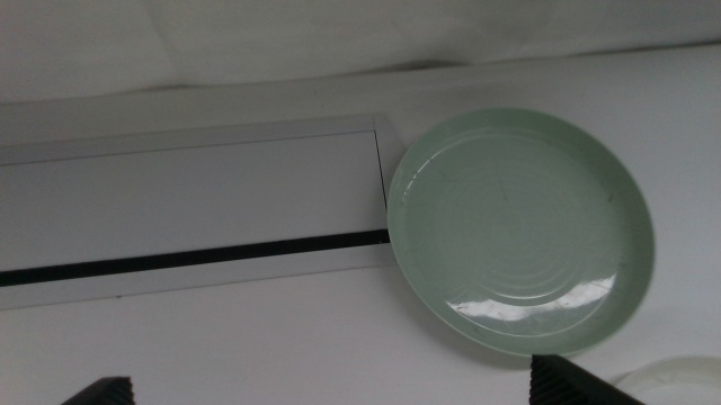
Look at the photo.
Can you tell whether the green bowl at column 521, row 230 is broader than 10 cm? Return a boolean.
True
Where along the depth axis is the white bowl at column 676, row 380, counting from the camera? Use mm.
Roughly 331 mm.
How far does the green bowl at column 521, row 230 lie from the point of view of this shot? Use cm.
Roughly 37.4 cm.
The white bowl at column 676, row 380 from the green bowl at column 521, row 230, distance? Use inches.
Roughly 5.4 in.
